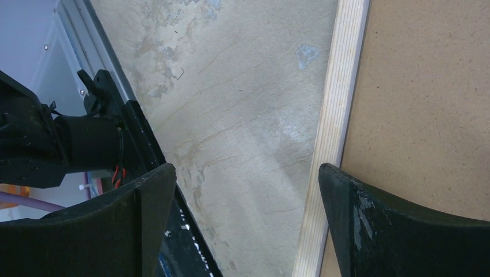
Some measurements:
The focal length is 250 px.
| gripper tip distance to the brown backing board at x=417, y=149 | 9.6 centimeters |
